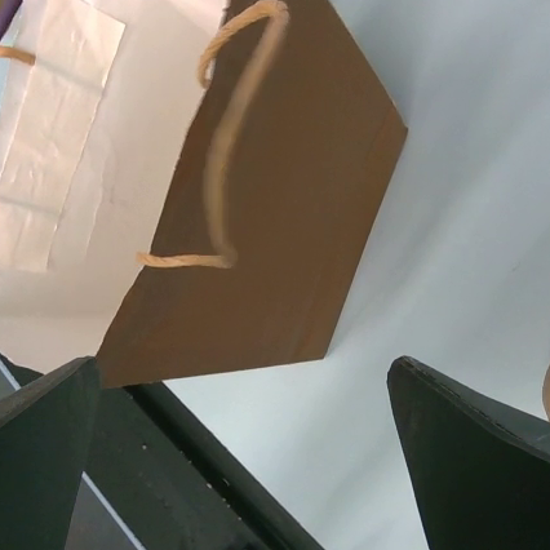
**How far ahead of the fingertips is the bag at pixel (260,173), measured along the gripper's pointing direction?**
~0.117 metres

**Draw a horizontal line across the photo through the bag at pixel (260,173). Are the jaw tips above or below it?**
Below

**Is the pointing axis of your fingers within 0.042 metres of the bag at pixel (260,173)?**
Yes

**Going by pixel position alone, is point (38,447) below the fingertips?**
Yes

